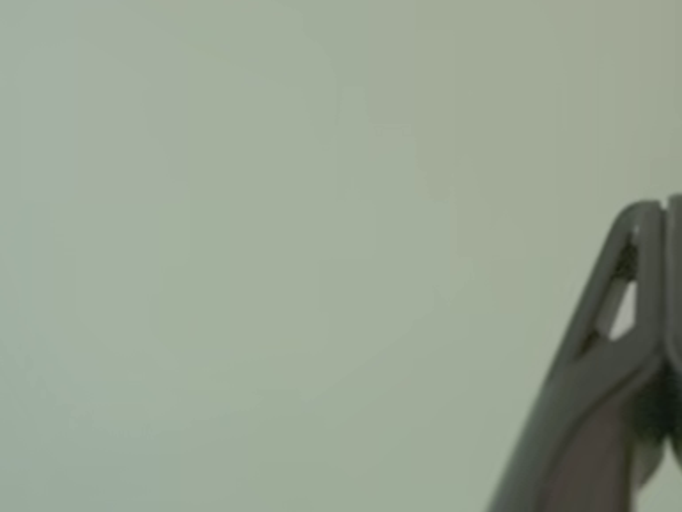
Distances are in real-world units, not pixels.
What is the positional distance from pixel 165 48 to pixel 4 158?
0.636 feet

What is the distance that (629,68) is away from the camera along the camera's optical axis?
686 mm

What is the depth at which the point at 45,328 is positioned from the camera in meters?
0.99

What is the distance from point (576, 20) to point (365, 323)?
14.84 inches

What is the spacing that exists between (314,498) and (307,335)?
0.24 metres

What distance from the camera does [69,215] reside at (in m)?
0.90

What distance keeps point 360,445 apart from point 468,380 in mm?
152

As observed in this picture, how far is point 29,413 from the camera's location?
3.505ft

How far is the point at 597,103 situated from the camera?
71.2cm

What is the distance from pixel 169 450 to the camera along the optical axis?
106.4cm

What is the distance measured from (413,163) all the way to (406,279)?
0.421ft

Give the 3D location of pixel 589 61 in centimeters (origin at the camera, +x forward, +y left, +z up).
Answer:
(69.0, -19.6, 15.9)

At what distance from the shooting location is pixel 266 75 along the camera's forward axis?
2.507 ft

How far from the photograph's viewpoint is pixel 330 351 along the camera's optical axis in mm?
935

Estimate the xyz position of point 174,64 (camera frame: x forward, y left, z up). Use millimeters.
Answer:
(778, 132, 158)

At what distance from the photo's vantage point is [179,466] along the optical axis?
3.538 feet

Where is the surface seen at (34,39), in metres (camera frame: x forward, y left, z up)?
(0.794, 0.239, 0.177)

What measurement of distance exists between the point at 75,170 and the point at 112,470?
38.6cm
